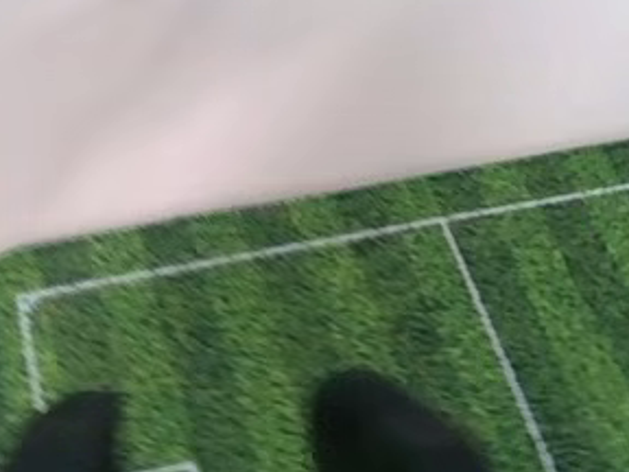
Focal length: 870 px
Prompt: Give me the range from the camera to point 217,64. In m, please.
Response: 0.244

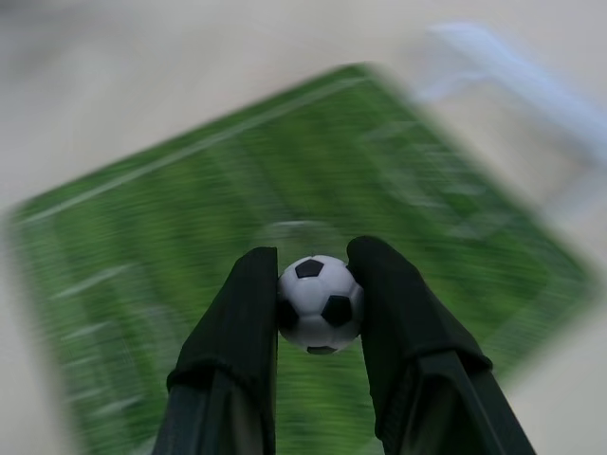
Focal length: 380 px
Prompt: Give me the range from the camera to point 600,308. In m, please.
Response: 0.169

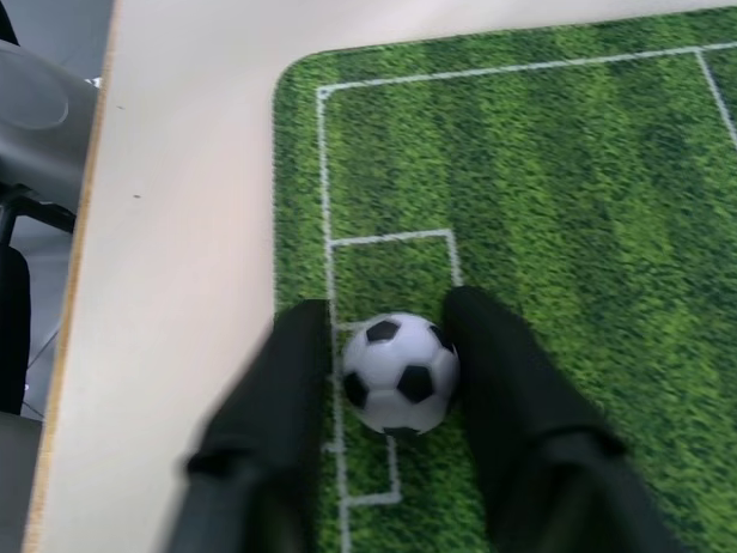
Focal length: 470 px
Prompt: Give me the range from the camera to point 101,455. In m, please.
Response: 0.104

